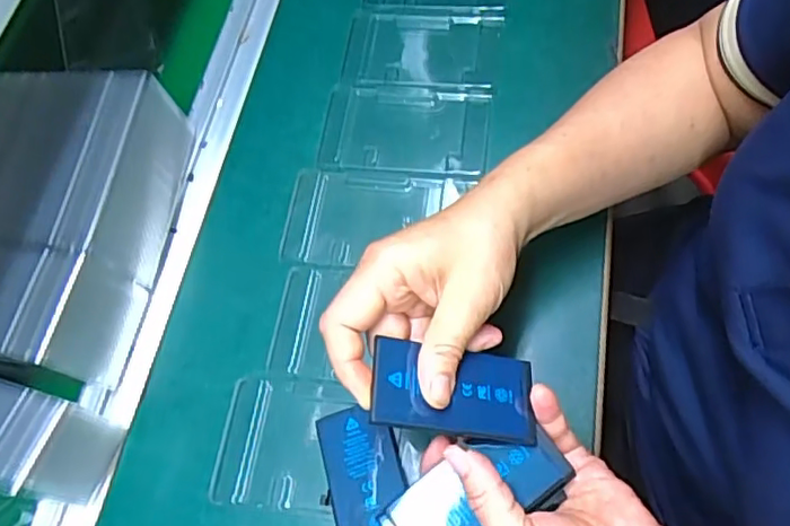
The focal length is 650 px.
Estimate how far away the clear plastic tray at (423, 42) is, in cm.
53.7
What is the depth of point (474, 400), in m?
0.326
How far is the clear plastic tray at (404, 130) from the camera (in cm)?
50.3
